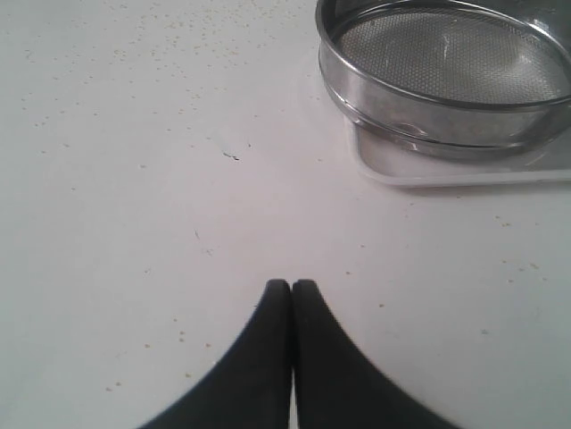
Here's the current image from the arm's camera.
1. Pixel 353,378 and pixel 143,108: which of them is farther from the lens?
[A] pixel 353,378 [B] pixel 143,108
B
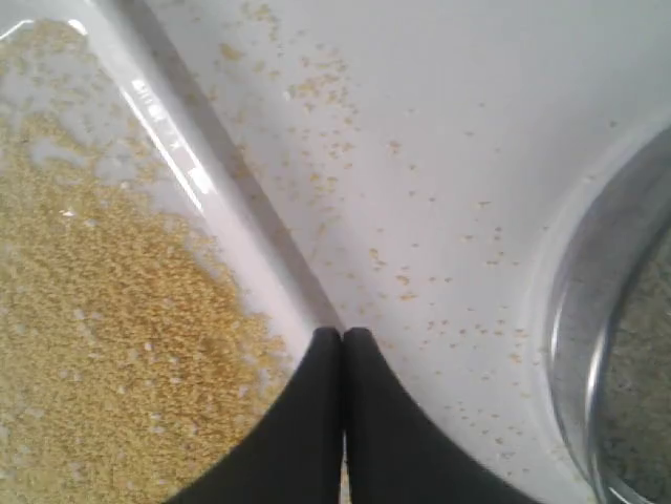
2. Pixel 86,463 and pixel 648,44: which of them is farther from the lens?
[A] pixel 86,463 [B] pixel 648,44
A
